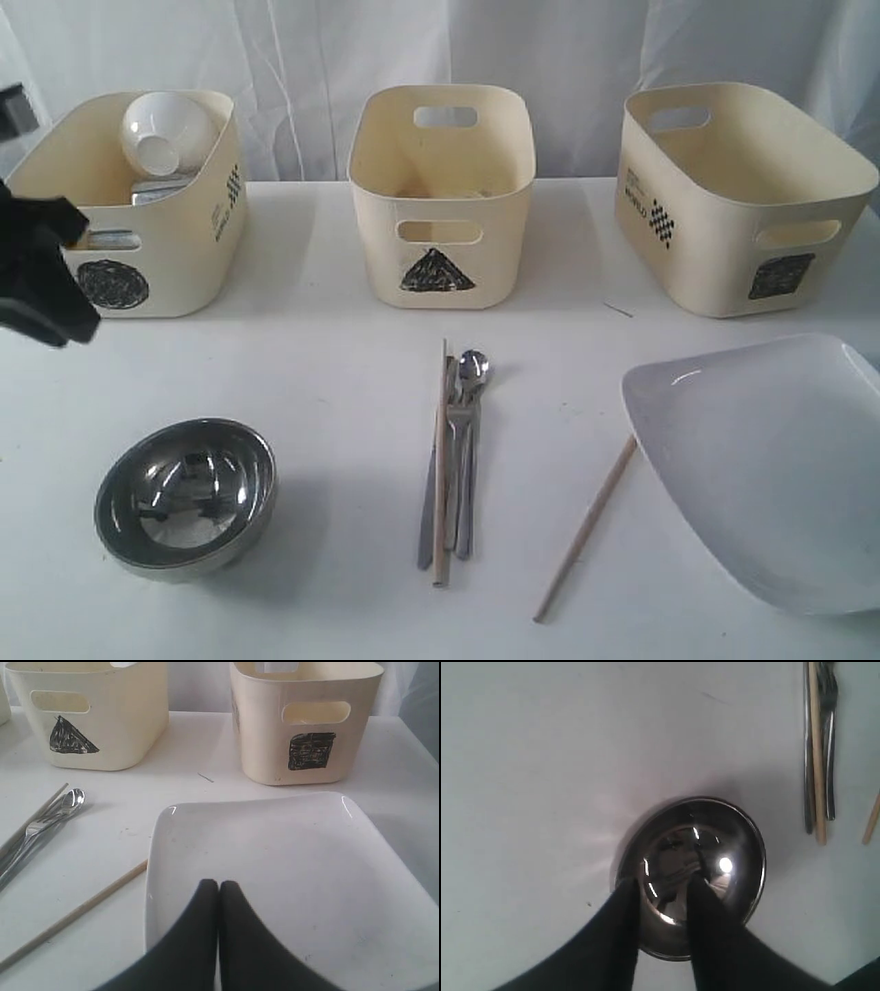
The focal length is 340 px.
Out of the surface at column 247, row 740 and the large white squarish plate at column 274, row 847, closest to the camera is the large white squarish plate at column 274, row 847.
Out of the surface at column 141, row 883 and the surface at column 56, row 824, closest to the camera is the surface at column 141, row 883.
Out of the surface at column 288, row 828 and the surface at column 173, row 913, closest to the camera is the surface at column 173, row 913.
